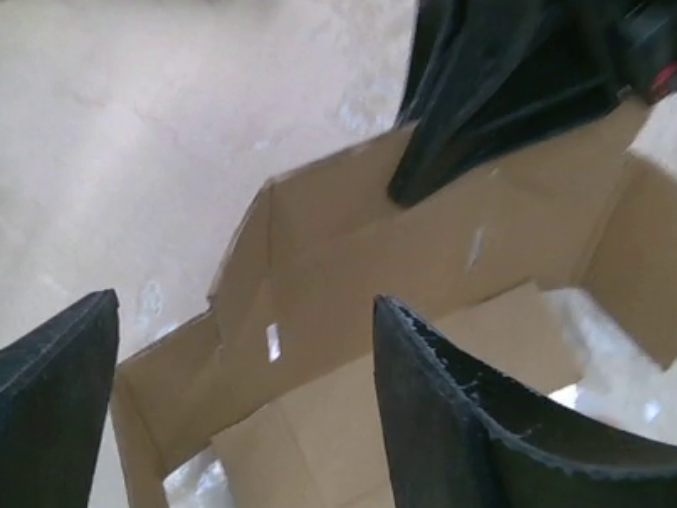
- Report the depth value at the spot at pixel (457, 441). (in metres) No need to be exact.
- Approximately 0.08 metres.
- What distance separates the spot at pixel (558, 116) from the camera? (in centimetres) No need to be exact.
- Approximately 22 centimetres.
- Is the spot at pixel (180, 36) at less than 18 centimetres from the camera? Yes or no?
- No.
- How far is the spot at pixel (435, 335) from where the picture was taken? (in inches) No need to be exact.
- Approximately 5 inches.
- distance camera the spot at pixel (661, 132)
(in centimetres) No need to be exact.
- Approximately 41 centimetres.
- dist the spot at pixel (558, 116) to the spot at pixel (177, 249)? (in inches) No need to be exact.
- Approximately 9 inches.
